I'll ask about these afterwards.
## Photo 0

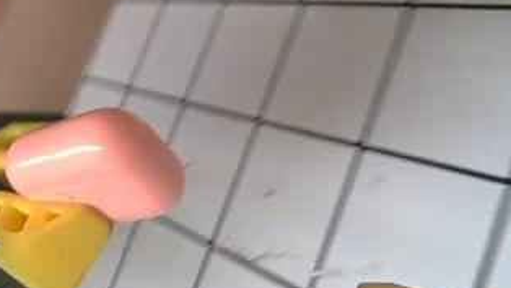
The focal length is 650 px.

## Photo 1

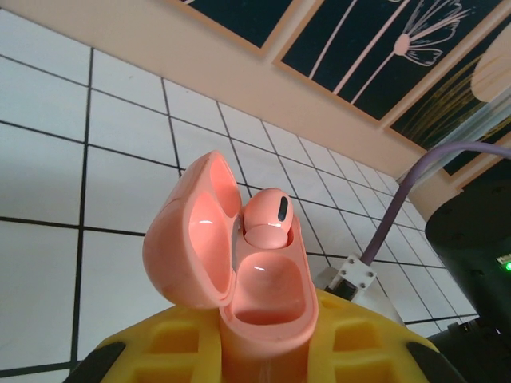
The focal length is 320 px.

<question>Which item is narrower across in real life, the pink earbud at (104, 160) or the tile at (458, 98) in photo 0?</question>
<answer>the pink earbud</answer>
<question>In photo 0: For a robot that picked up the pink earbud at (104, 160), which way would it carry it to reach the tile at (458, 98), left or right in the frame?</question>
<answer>right</answer>
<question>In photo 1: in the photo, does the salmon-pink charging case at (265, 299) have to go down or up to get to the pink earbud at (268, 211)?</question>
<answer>up</answer>
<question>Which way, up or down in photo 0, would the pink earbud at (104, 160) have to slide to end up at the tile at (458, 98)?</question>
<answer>up</answer>
